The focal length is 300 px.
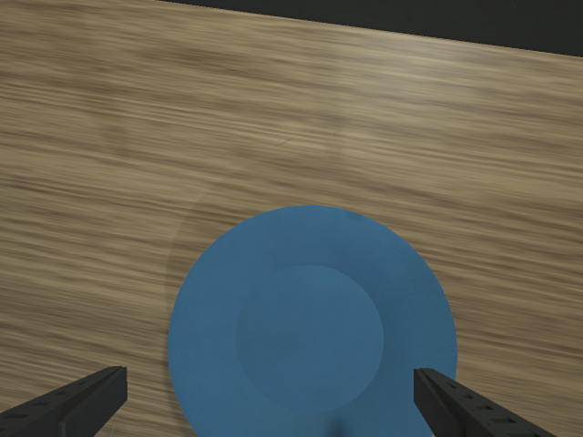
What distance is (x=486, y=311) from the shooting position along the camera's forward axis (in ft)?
0.516

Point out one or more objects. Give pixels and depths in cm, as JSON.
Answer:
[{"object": "plate", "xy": [308, 330], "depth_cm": 15.8}]

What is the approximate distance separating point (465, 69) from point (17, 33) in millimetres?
254

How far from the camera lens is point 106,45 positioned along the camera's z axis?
6.67 inches

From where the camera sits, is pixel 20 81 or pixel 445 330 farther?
pixel 20 81

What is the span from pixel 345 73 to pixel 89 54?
0.147 meters

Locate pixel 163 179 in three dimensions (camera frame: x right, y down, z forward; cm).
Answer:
(-7.2, -2.2, 16.7)

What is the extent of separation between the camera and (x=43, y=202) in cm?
17.0

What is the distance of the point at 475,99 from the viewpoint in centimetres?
15.9

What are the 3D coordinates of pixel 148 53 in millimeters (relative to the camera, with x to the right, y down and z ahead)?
(-81, -94, 168)

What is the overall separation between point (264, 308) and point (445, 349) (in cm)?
9.1

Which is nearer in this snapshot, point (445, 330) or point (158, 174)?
point (445, 330)

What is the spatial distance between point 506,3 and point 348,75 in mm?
1059

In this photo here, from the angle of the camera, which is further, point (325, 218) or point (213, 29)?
point (213, 29)

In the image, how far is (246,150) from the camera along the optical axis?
165mm

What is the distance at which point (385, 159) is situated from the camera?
0.527 feet

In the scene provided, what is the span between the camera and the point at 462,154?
6.25 inches

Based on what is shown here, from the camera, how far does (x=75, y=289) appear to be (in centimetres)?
16.9
